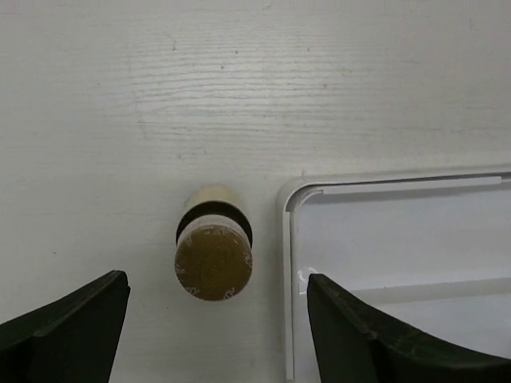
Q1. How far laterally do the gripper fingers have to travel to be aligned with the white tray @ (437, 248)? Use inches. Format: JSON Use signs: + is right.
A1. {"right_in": 6.3}

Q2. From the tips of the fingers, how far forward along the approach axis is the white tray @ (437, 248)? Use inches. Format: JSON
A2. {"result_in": 3.7}

